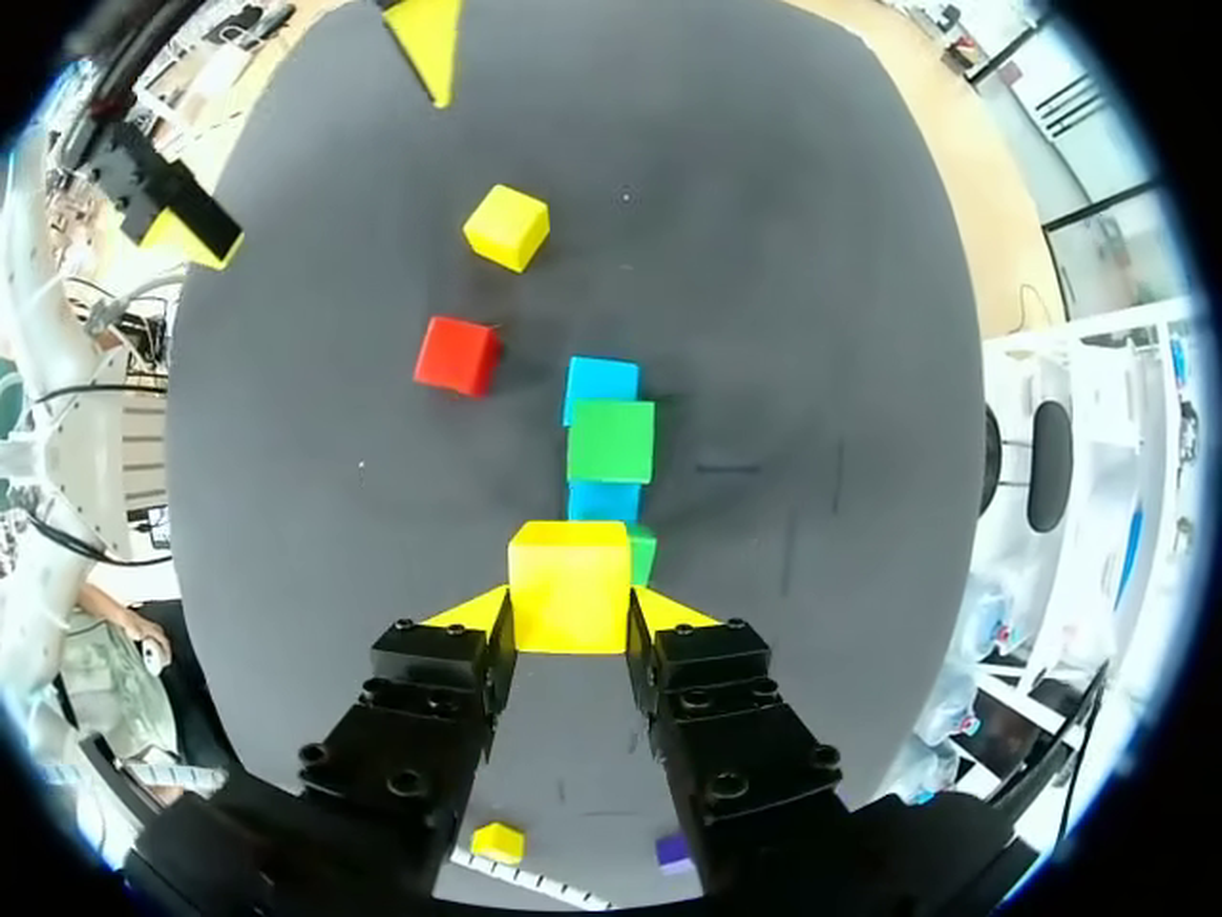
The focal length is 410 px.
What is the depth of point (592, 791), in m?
0.21
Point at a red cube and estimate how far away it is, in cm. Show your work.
Location: (461, 352)
Opposite edges: (449, 388), (468, 321)
Size in pixels = √((468 − 449)² + (388 − 321)²) = 70 px
True size ≈ 3.1 cm
Depth = focal length × true size / size in pixels = 410 × 3.1 / 70 = 18.2 cm
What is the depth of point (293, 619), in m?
0.20
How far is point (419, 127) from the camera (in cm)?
19.1
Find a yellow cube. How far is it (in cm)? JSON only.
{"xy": [506, 228], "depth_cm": 16.9}
